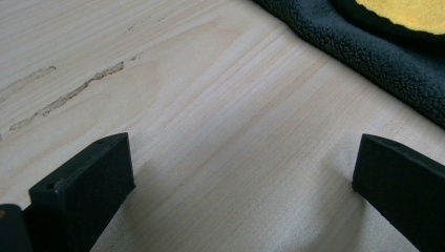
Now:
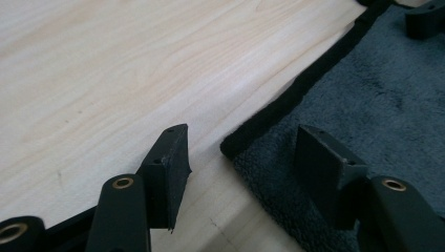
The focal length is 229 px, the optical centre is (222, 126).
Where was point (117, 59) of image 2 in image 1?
out of view
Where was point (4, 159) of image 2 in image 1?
out of view
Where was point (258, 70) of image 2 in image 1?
out of view
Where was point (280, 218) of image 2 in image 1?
out of view
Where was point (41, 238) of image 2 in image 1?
on the gripper
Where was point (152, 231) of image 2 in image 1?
out of view
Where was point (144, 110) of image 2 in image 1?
out of view
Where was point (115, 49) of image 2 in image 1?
out of view
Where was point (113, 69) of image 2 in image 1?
out of view
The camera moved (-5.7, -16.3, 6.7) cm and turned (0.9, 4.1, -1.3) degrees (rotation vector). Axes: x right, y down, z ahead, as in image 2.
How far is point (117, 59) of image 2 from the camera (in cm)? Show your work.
Match in image 1: out of view, so can't triangulate
Estimated depth ≈ 14.1 cm
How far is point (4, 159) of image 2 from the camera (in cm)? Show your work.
Match in image 1: out of view, so can't triangulate
Estimated depth ≈ 10.8 cm
